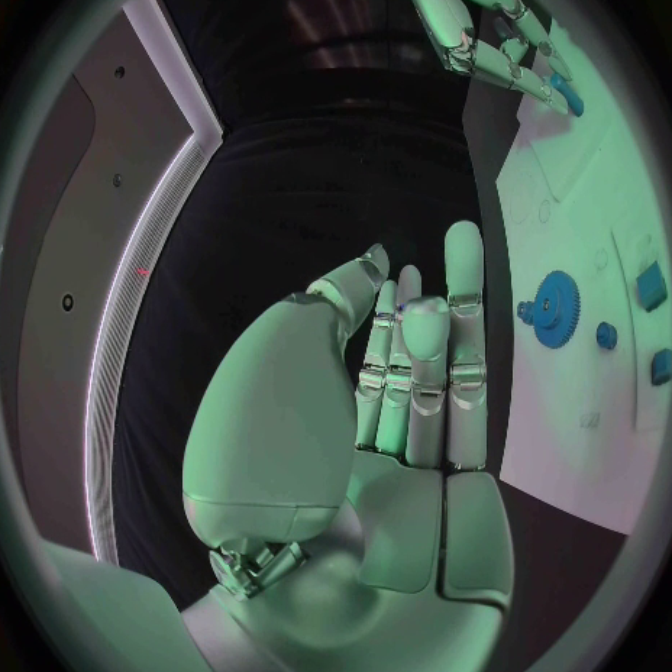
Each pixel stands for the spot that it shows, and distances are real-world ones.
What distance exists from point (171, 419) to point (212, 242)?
0.74m

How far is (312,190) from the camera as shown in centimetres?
80.5

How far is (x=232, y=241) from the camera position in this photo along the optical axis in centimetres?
84.1

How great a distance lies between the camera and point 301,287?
68.9 centimetres

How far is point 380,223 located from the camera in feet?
2.26

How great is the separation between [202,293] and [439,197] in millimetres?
1122

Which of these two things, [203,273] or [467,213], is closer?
[467,213]

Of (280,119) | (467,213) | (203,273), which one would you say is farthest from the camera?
(280,119)

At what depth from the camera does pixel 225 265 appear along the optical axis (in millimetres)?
810

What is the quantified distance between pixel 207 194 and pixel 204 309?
78.7cm

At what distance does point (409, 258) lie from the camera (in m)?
0.63

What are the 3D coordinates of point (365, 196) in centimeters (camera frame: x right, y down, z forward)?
(12.3, -46.8, 73.4)

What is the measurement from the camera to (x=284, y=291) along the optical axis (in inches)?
27.53

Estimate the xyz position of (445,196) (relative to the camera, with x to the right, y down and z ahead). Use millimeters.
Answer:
(454, -466, 659)

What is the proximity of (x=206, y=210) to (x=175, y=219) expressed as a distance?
41.8cm

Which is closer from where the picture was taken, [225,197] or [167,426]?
[167,426]

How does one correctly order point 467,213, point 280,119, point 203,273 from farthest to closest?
point 280,119
point 203,273
point 467,213

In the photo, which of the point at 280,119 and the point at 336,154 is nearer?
the point at 336,154

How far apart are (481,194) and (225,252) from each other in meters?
1.00

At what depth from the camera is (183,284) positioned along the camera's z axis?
2.830 feet

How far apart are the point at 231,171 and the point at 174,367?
1.07 meters

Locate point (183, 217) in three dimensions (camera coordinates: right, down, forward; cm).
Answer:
(-110.9, -68.4, 106.4)

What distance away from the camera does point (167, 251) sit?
1006mm
